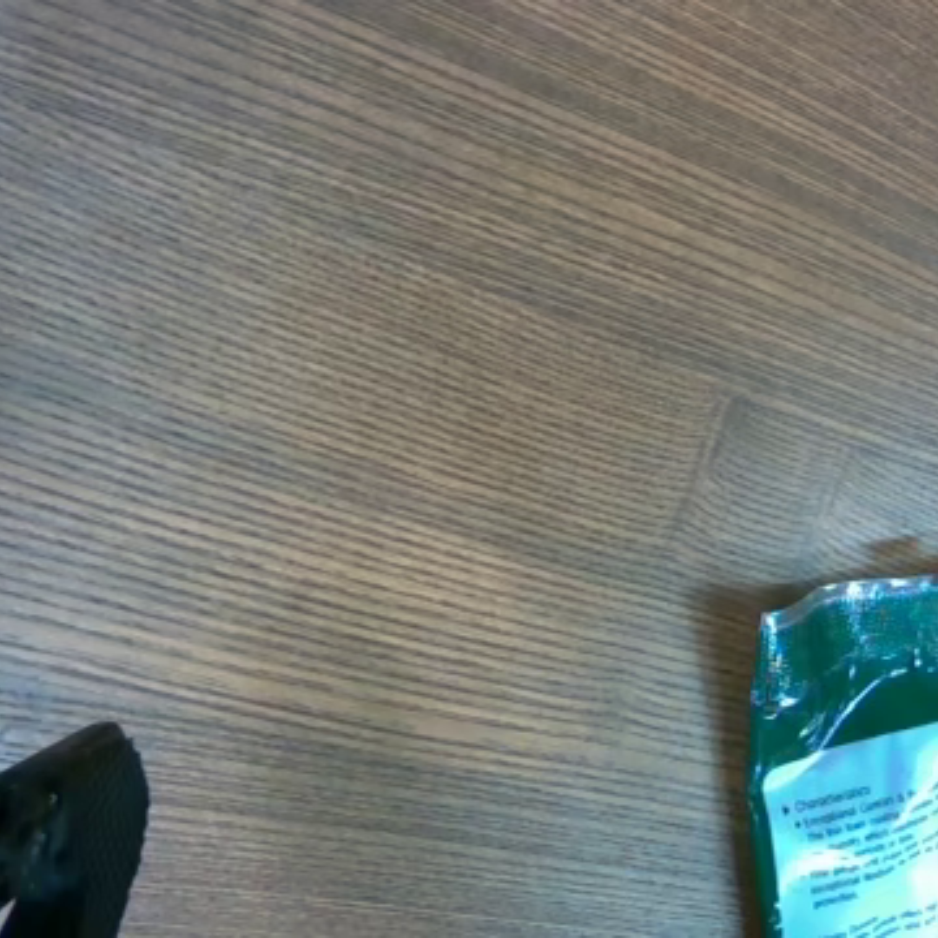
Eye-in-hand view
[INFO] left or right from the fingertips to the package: Right
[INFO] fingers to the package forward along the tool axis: 100 mm
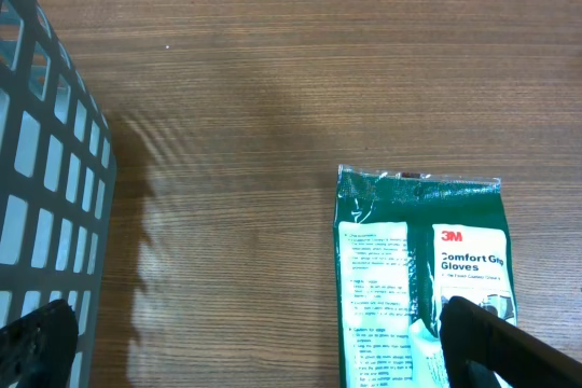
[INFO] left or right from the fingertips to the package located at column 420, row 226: Right
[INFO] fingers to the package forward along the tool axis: 158 mm
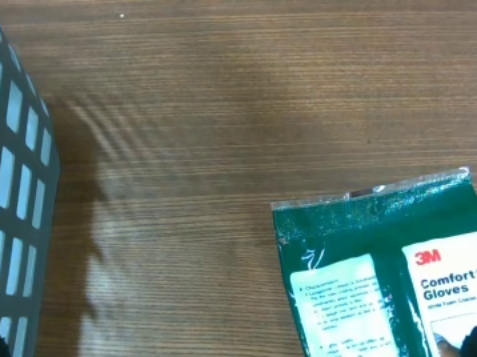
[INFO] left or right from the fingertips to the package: Right
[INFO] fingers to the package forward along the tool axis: 141 mm
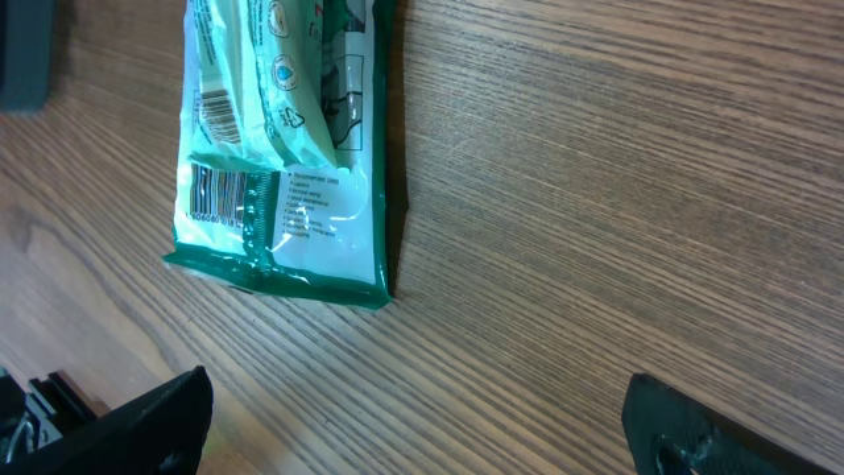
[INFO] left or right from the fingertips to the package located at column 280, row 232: Left
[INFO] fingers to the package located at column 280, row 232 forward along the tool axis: 121 mm
